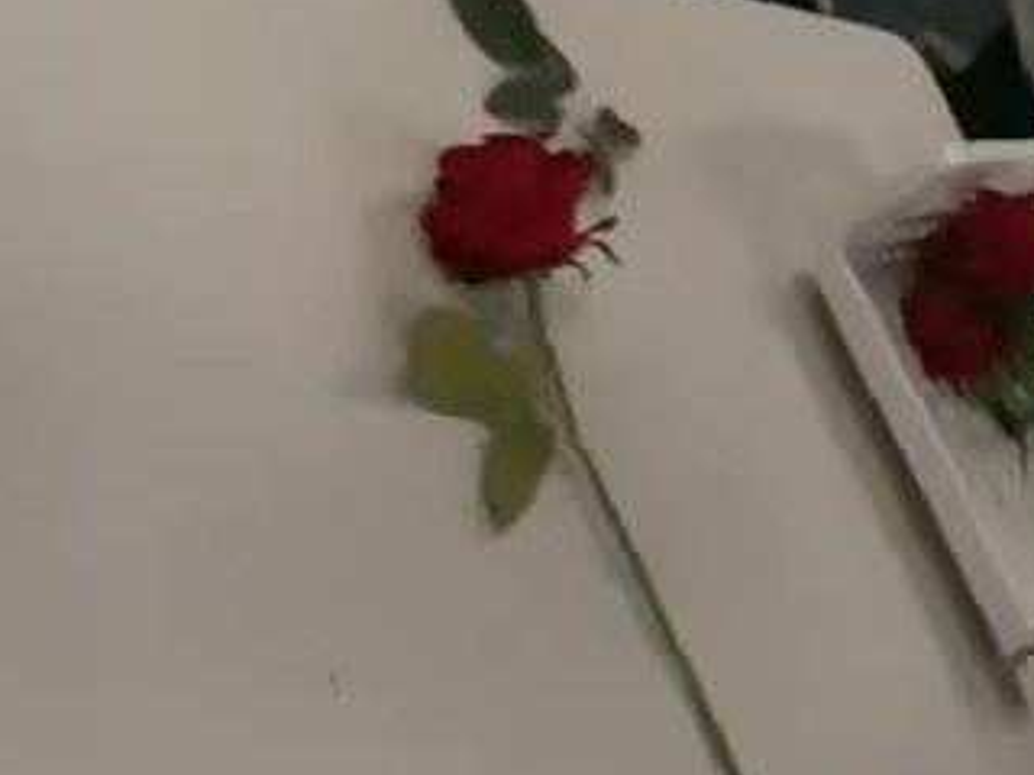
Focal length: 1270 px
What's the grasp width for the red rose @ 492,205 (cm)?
Just about 8 centimeters.

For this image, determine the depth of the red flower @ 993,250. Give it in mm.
Somewhere near 821 millimeters.

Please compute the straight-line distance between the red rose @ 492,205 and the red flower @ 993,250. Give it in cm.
I get 43 centimeters.

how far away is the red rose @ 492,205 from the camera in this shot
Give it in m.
0.55 meters.

